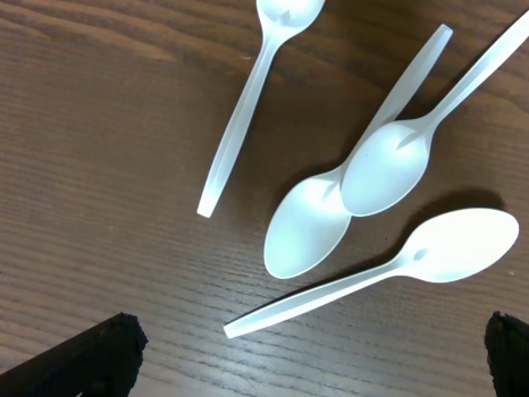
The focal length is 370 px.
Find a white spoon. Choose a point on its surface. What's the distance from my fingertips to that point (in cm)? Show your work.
Where the fingertips would meet: at (306, 335), depth ≈ 9.5 cm
White spoon: at (460, 242), depth ≈ 19.6 cm
Ahead = object depth - fingertip depth = 19.6 - 9.5 = 10.1 cm
Right of the fingertips ≈ 8.1 cm
Down from the fingertips ≈ -1.4 cm
Total distance = √(ahead² + right² + down²) = √(10.1² + 8.1² + (-1.4)²) = 13.0 cm
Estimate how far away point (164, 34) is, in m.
0.205
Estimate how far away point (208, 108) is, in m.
0.206
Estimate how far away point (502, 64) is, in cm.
20.8
